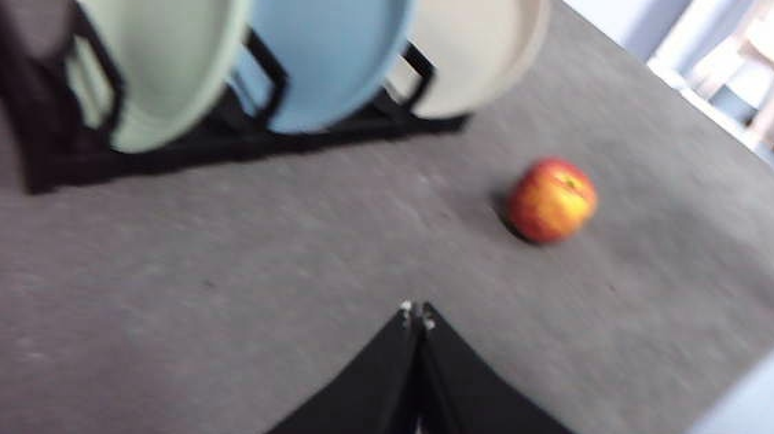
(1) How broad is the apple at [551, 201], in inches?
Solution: It's about 3.0 in across.
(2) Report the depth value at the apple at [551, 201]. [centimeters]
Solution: The depth is 53.4 cm.
